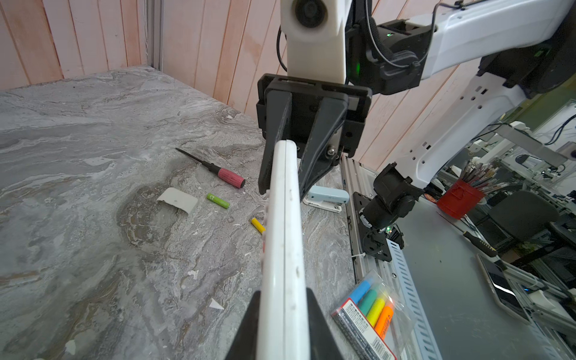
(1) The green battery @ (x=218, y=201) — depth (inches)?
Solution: 14.4 inches
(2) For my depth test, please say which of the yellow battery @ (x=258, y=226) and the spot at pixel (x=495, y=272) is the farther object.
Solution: the spot at pixel (x=495, y=272)
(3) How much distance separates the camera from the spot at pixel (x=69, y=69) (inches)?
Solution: 18.3 inches
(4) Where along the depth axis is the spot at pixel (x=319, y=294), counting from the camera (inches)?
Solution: 12.8 inches
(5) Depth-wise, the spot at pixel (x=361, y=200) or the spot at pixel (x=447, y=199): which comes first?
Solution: the spot at pixel (x=361, y=200)
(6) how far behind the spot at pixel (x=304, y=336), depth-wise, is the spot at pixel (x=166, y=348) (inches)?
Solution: 5.9 inches
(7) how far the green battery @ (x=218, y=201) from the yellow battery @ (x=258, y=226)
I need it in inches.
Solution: 3.3 inches
